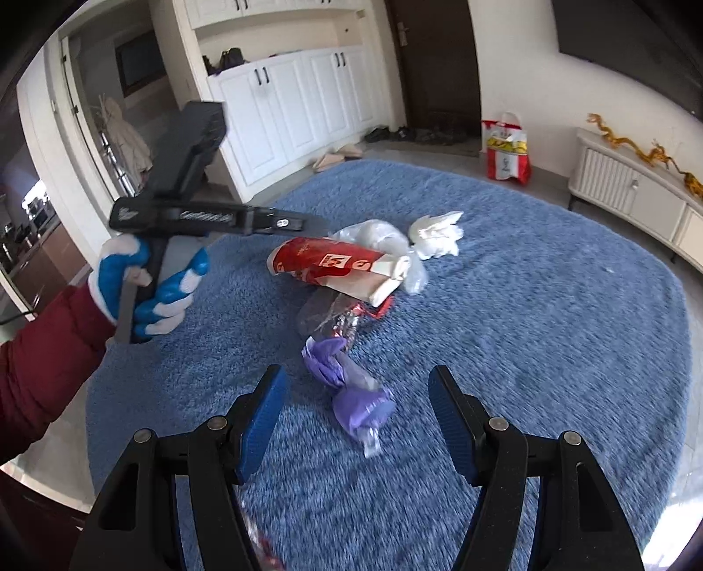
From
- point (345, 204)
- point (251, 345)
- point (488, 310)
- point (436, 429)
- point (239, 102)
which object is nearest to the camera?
point (436, 429)

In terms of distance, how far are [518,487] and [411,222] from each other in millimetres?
278

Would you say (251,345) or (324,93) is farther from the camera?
(324,93)

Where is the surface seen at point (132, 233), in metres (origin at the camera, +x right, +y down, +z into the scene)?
(-0.153, -0.045, 0.133)

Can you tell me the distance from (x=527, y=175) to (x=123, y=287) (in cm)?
162.8

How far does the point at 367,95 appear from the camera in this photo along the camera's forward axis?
1.89 metres

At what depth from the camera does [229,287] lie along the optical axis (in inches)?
10.98

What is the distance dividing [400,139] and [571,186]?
145.1 cm

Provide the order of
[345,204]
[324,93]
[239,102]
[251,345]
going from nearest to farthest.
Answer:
1. [251,345]
2. [345,204]
3. [239,102]
4. [324,93]

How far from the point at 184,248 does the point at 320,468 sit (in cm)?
17.4

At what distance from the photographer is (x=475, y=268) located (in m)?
0.23

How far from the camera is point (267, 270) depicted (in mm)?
284

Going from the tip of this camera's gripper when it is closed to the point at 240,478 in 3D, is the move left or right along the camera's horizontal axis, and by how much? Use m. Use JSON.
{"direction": "left", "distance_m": 0.032}

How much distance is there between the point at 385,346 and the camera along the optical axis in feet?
0.64

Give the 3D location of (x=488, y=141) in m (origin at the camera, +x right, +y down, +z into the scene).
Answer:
(0.698, -0.838, 1.138)

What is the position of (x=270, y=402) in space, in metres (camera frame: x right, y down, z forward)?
(-0.031, 0.037, 0.089)

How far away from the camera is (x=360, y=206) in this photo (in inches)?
13.14

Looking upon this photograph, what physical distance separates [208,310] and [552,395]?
12.53 inches

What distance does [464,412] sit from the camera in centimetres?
7.8

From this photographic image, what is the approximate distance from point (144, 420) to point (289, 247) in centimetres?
21.8

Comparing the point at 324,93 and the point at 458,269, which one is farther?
the point at 324,93

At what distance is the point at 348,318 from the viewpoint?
0.614ft

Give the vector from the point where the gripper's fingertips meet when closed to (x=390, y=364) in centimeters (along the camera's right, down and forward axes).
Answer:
(2.2, 0.8, 5.4)

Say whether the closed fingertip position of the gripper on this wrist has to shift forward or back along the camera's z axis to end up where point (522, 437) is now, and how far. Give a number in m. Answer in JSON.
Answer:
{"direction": "back", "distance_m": 0.066}

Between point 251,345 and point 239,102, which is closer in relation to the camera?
point 251,345

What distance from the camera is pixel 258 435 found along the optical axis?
0.07m

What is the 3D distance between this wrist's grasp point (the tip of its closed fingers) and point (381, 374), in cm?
5.5
